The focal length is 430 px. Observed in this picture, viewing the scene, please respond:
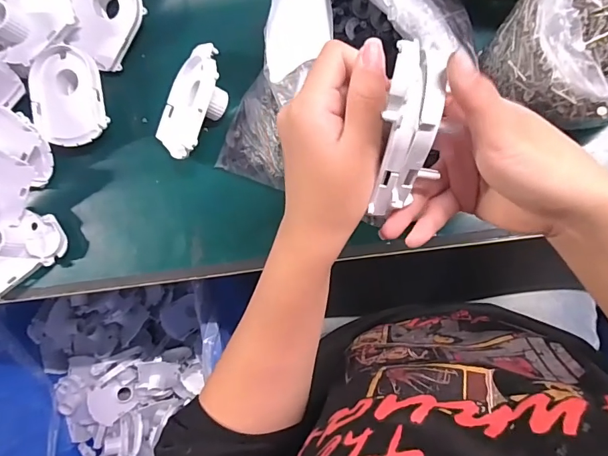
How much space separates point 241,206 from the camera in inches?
14.89

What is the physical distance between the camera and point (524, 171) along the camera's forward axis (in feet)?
0.694

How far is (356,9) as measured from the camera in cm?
33.3

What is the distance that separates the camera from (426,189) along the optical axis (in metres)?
0.266

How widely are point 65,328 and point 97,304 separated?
0.073 m

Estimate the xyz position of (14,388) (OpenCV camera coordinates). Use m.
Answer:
(-0.439, 0.244, 0.655)

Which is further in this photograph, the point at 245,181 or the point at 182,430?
the point at 245,181

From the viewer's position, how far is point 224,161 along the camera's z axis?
0.382m

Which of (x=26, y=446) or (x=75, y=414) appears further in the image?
(x=75, y=414)

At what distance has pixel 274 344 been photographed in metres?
0.278

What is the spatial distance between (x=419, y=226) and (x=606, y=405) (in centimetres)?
13.0

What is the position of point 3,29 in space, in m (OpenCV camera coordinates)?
(-0.255, -0.169, 0.373)

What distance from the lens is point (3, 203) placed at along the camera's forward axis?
1.259ft

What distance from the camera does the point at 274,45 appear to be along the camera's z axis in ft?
1.070

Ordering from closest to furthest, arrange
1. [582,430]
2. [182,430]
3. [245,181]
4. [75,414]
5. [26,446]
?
[582,430]
[182,430]
[245,181]
[26,446]
[75,414]

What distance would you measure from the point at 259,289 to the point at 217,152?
0.155 meters

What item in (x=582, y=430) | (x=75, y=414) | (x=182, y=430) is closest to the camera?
(x=582, y=430)

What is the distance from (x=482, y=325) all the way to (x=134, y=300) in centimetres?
60.5

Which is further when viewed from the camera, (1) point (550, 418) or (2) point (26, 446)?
(2) point (26, 446)

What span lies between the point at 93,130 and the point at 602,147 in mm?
430

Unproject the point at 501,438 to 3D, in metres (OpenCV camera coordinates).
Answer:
(0.096, 0.102, 0.202)

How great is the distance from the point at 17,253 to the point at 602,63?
0.483 meters

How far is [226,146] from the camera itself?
1.249 ft
